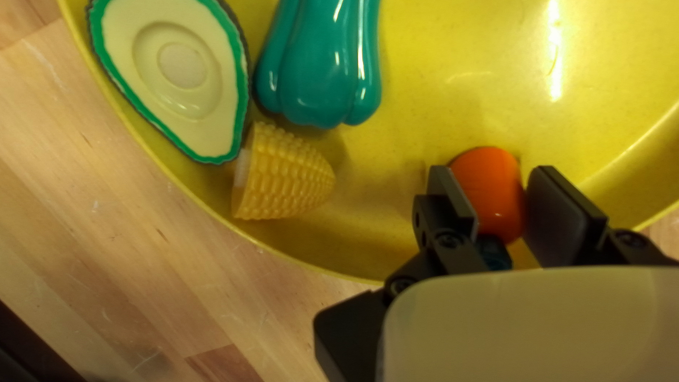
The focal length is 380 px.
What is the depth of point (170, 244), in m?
0.190
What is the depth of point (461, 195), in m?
0.128
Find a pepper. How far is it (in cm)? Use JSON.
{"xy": [322, 67], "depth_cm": 12.4}
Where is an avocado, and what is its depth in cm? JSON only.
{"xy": [134, 78], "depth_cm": 12.6}
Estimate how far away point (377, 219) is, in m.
0.177
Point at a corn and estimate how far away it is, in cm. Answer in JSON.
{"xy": [283, 177], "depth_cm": 13.5}
